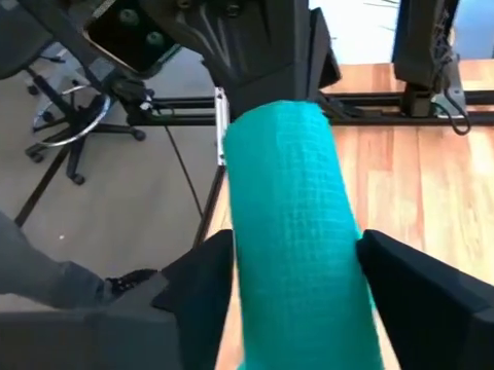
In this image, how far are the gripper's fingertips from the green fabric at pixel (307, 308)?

Roughly 0.027 metres.

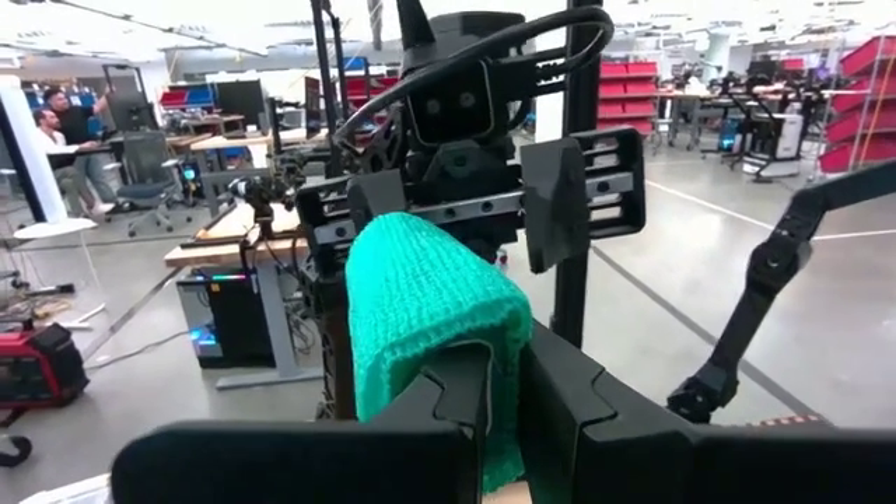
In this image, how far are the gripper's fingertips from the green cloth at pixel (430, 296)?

Roughly 0.027 metres.

